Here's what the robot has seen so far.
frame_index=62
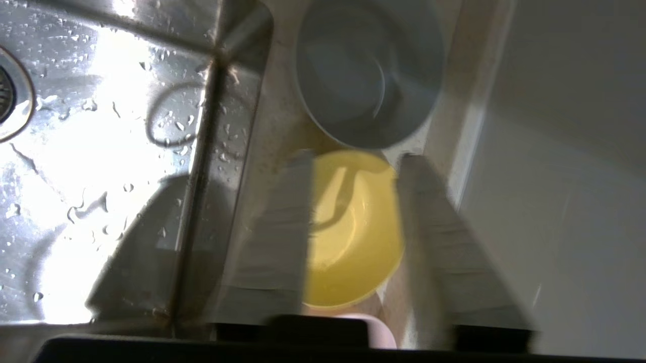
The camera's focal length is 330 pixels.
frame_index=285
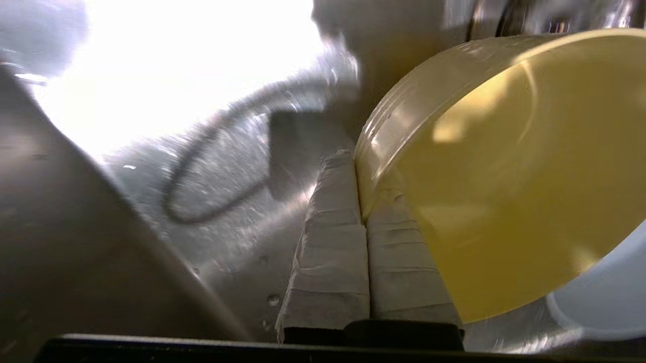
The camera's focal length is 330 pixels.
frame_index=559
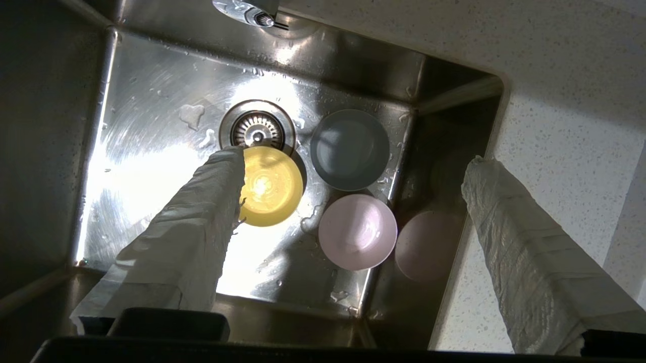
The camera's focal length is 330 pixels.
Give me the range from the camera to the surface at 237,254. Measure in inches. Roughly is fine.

21 inches

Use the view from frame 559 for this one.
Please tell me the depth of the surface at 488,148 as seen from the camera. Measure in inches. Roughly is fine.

13 inches

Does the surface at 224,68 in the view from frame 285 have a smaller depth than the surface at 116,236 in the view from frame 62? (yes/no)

yes

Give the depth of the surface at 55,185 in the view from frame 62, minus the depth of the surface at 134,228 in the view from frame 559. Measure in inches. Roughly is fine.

-5 inches

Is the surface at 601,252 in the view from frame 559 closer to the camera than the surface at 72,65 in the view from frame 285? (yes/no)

no

